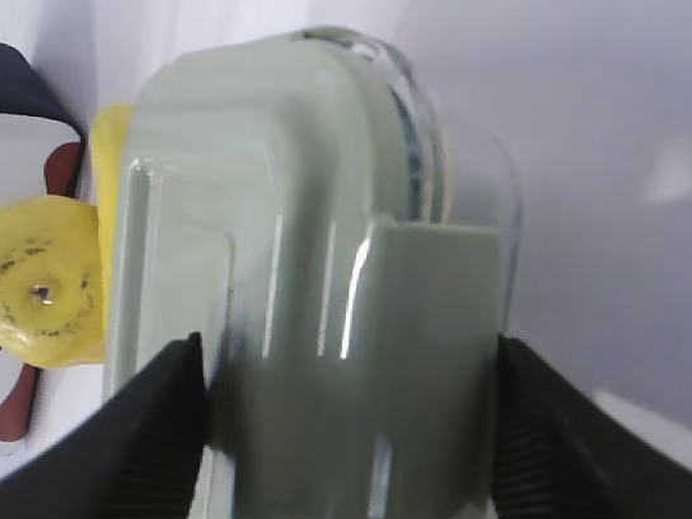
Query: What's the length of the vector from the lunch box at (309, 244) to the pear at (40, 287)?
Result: about 172 millimeters
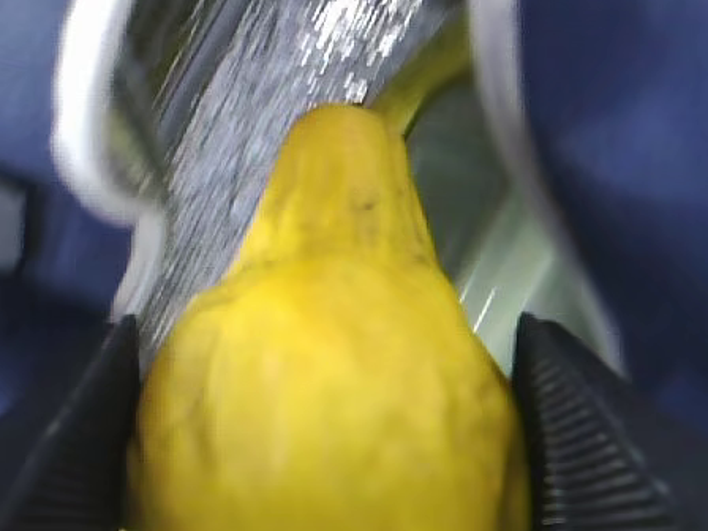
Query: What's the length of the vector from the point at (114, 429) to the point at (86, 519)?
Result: about 12 millimeters
